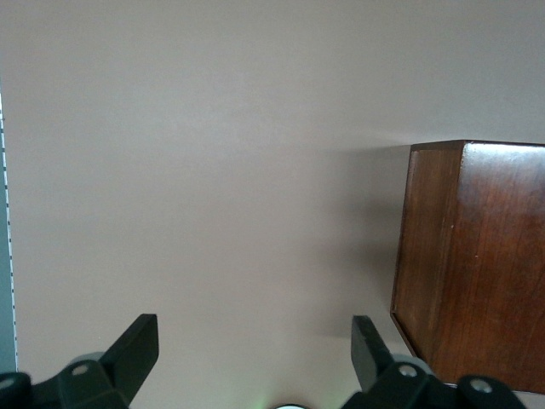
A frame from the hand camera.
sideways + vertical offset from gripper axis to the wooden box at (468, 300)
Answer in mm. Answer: Right by 275 mm, down by 89 mm.
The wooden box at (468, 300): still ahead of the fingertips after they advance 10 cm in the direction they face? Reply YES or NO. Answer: YES.
